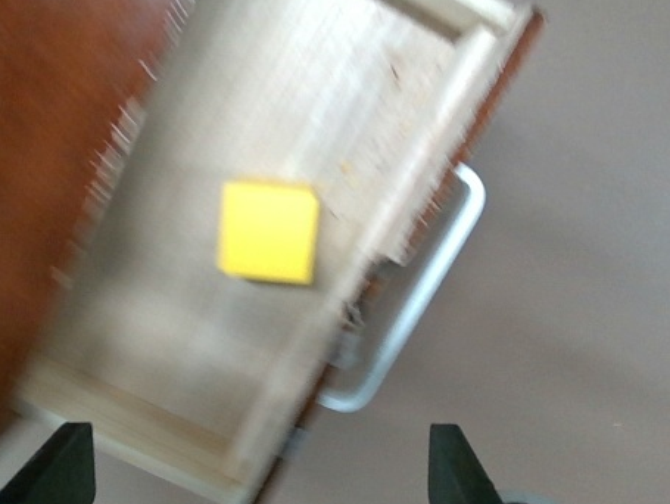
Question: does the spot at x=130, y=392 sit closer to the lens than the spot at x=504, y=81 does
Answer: No.

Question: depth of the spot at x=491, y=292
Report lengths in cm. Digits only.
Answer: 49.7

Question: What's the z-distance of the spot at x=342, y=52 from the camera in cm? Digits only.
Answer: 33.4

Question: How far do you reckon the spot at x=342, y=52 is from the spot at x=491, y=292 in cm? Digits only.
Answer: 25.7

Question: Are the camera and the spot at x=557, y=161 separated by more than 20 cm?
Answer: Yes.

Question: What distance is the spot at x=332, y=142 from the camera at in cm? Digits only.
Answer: 34.7

